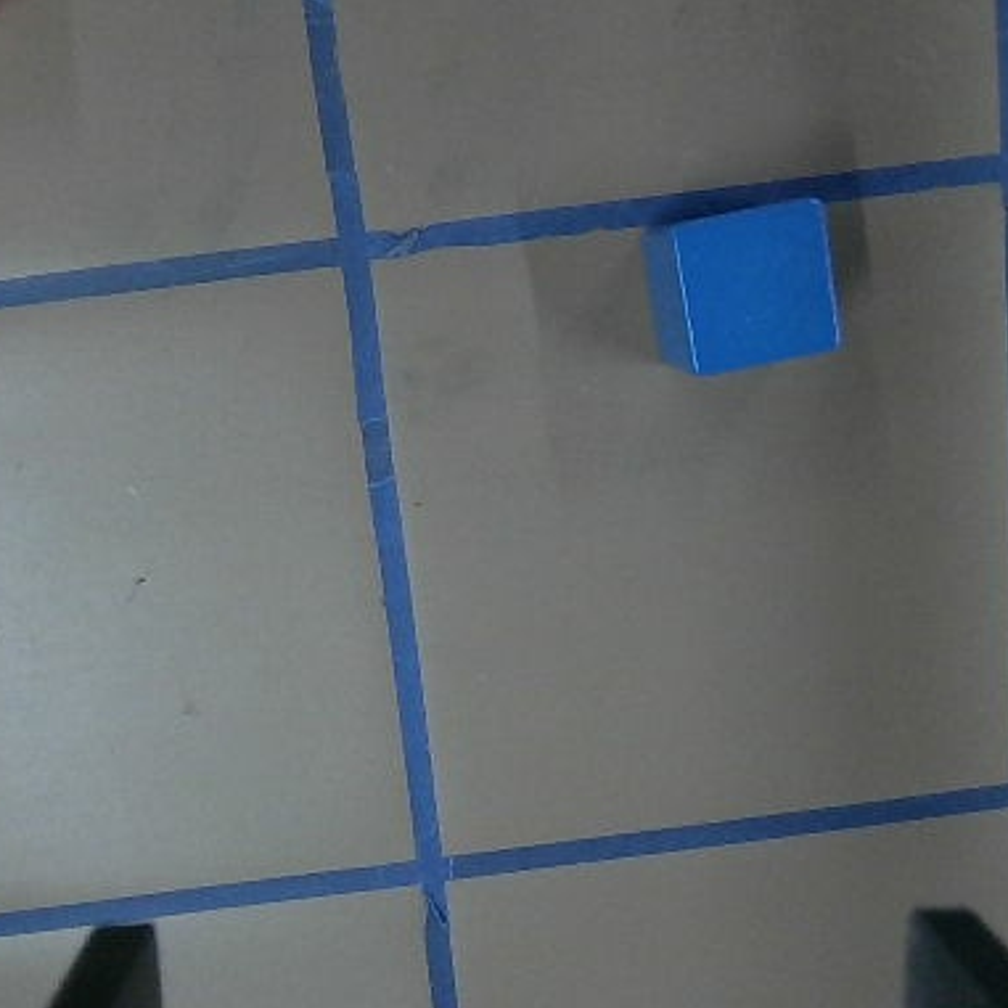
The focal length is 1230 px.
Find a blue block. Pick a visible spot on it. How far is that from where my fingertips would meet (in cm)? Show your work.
Where the fingertips would meet: pixel (525, 946), depth ≈ 16.0 cm
Blue block: pixel (742, 281), depth ≈ 39.1 cm
Forward = object depth - fingertip depth = 39.1 - 16.0 = 23.1 cm
Right of the fingertips ≈ 8.6 cm
Down from the fingertips ≈ -12.9 cm
Straight-line distance = sqrt(forward^2 + right^2 + down^2) = sqrt(23.1^2 + 8.6^2 + (-12.9)^2) = 27.8 cm
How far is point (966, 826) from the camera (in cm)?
48.6
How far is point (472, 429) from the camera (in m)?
0.448
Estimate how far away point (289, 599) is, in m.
0.458
